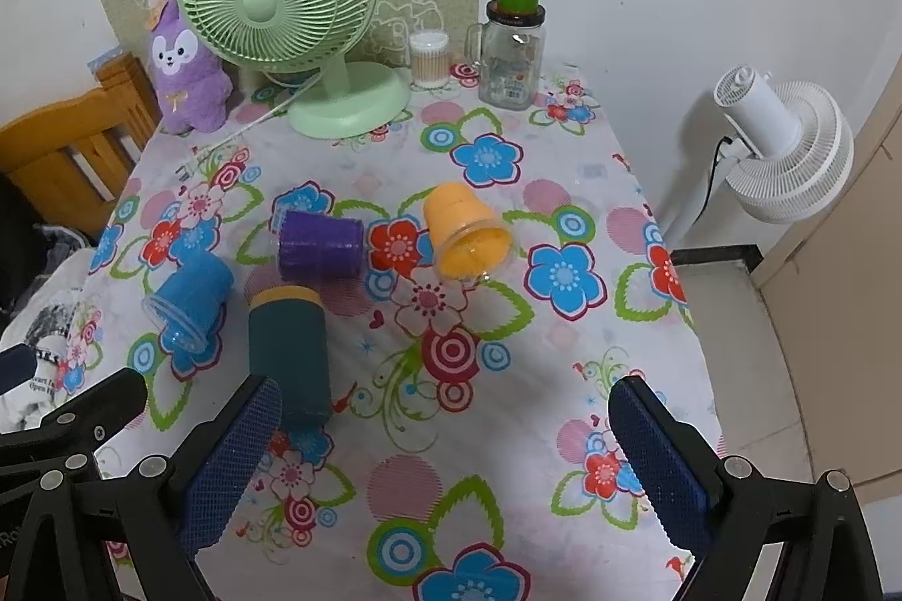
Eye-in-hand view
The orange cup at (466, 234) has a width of 2.6 inches.
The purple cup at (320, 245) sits 13.6 inches from the camera.
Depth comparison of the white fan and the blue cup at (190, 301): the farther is the white fan.
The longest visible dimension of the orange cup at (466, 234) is 3.6 inches.
